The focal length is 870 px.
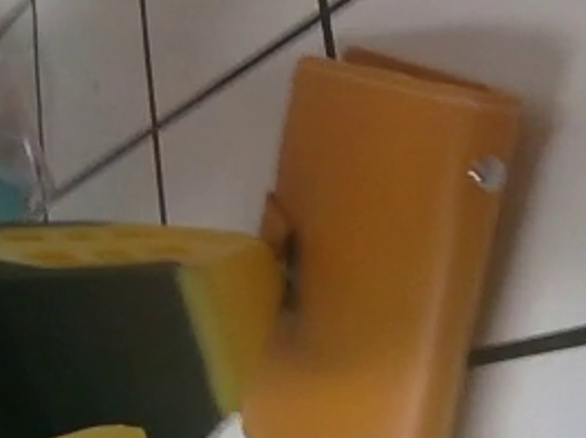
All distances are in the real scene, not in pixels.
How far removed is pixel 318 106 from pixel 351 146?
0.02 m

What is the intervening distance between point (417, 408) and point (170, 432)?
4.9cm

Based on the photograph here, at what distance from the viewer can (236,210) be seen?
0.27 meters

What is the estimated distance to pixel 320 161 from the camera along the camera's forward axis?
210 mm

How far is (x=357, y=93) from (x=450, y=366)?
65mm

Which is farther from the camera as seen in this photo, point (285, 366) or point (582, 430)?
point (285, 366)

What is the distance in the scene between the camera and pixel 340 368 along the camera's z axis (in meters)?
0.20

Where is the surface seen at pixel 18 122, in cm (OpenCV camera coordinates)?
(-12.2, -4.4, 41.1)

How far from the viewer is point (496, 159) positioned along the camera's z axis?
17.1 centimetres

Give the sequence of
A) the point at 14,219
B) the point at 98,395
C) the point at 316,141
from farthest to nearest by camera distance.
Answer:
1. the point at 14,219
2. the point at 316,141
3. the point at 98,395

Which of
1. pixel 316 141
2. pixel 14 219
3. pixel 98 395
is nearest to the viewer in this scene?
pixel 98 395

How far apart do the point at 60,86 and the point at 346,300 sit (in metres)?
0.23

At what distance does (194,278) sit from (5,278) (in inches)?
1.34

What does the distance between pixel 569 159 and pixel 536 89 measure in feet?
0.06

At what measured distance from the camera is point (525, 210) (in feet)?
0.60

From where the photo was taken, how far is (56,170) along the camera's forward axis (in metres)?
0.39

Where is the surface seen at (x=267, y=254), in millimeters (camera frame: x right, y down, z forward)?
(-5, 8, 209)

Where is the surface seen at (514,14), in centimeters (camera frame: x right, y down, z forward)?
(4.9, -4.5, 18.6)

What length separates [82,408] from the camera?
16.4 cm

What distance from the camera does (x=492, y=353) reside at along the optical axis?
0.19 meters

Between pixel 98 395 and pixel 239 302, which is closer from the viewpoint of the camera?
pixel 98 395

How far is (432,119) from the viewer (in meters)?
0.17

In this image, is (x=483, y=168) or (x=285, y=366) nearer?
(x=483, y=168)
